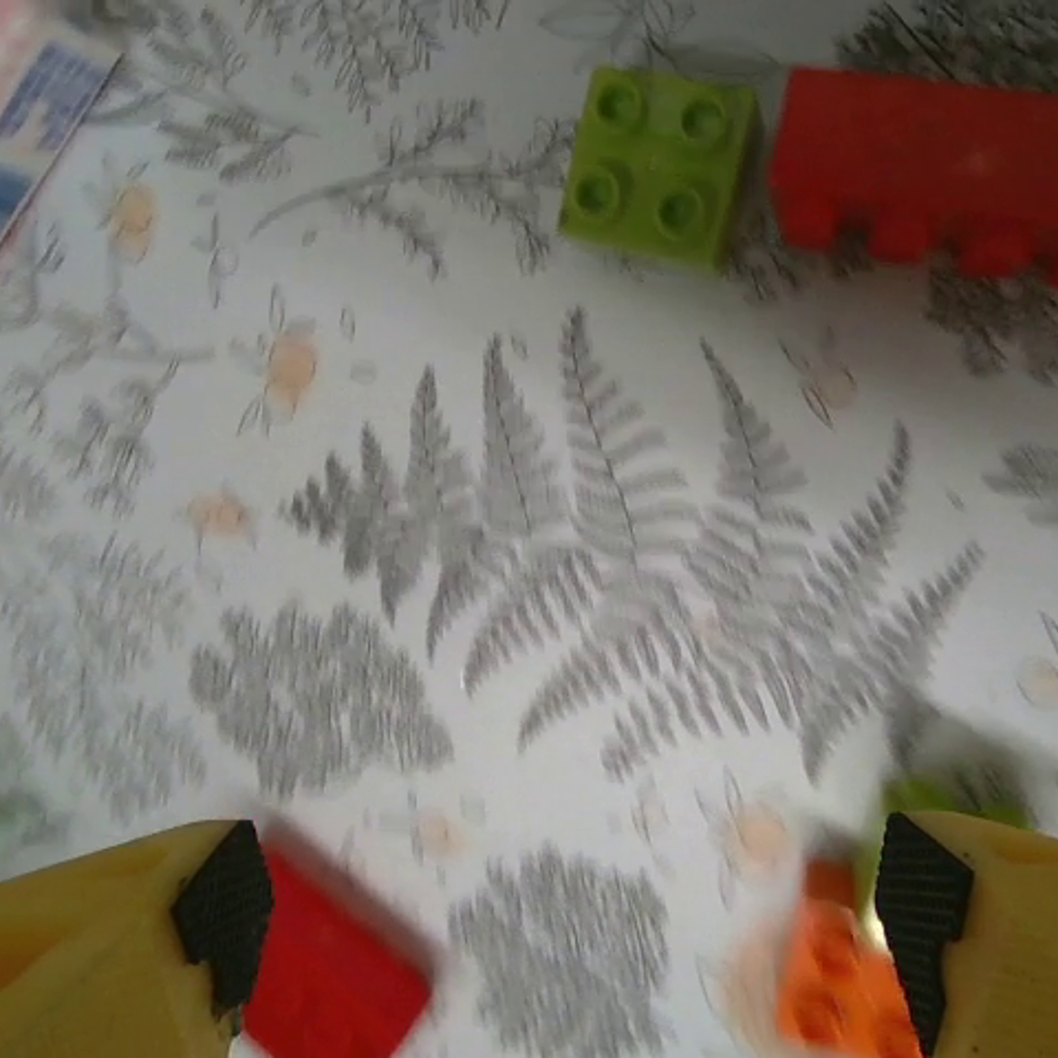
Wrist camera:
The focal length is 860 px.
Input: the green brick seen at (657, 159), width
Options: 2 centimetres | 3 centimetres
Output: 3 centimetres
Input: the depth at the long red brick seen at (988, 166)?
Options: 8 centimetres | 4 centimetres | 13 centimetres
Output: 13 centimetres
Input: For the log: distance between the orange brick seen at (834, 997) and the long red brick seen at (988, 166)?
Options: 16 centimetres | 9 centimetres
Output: 16 centimetres
